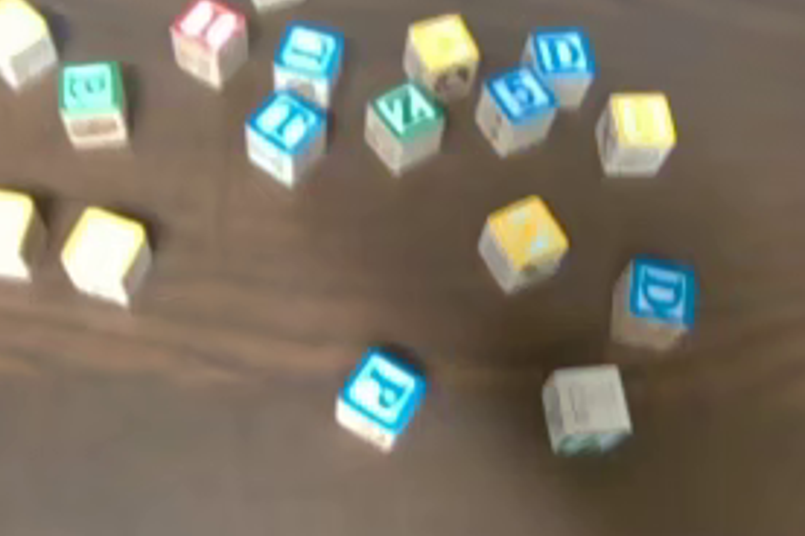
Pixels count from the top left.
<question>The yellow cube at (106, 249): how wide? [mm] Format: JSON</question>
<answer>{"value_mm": 39}</answer>
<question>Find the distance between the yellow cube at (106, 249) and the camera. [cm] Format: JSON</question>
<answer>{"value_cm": 44.4}</answer>
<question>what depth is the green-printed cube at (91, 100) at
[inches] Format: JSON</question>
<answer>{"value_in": 18.8}</answer>
